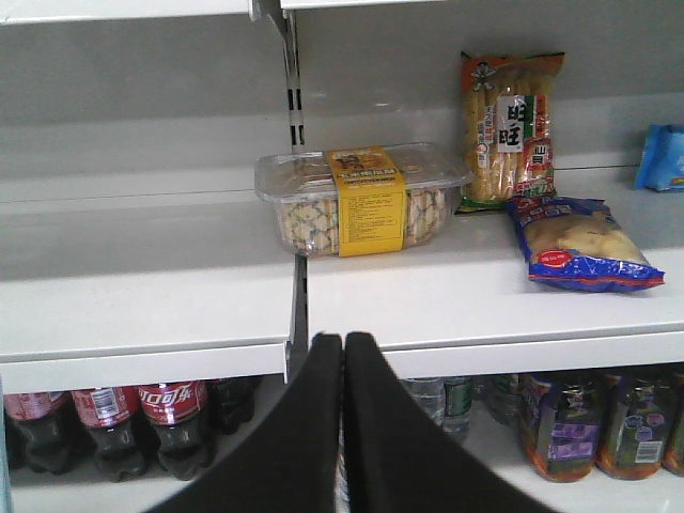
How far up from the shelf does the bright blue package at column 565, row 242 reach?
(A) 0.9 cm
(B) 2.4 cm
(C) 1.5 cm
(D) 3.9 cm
(D) 3.9 cm
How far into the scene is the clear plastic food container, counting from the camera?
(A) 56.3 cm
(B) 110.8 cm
(A) 56.3 cm
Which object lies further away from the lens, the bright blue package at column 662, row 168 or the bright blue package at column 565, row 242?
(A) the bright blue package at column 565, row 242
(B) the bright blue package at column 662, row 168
(B) the bright blue package at column 662, row 168
